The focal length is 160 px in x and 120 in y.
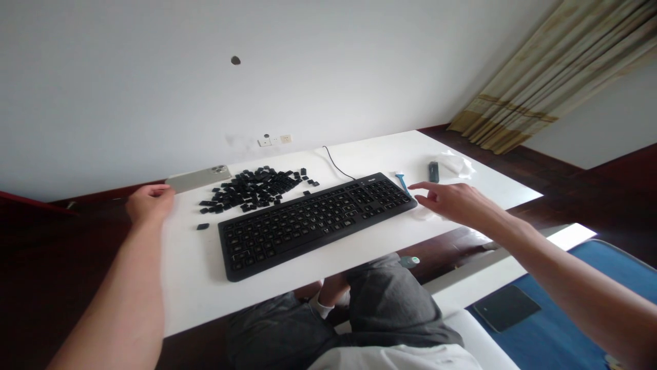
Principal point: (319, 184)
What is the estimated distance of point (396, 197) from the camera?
384 mm

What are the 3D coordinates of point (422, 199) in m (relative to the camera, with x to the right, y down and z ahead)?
(0.215, 0.043, 0.333)

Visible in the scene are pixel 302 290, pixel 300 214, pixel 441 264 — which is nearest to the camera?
pixel 300 214

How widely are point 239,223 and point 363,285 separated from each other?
1.255 feet

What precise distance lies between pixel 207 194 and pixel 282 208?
21.4 centimetres

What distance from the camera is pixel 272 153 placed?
51.54 inches

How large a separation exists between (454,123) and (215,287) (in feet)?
8.593

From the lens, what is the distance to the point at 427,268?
89.7cm

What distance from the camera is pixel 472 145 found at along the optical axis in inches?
71.10

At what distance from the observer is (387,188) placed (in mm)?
403

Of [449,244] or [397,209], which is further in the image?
[449,244]

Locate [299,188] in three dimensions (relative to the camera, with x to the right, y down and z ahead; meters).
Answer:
(-0.053, 0.016, 0.421)

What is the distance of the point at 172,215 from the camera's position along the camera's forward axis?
1.198 feet

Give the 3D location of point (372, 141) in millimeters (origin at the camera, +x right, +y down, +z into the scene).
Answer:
(204, -221, 620)

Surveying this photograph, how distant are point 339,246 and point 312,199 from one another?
0.144m

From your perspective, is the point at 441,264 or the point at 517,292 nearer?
the point at 517,292

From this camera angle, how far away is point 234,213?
1.210 feet

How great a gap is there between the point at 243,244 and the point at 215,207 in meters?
0.147

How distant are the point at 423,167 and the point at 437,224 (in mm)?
231

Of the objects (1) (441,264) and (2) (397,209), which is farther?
(1) (441,264)

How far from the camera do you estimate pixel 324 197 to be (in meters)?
0.383

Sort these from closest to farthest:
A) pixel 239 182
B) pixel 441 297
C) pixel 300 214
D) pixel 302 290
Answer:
pixel 300 214 < pixel 239 182 < pixel 441 297 < pixel 302 290

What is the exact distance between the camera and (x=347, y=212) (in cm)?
35.7
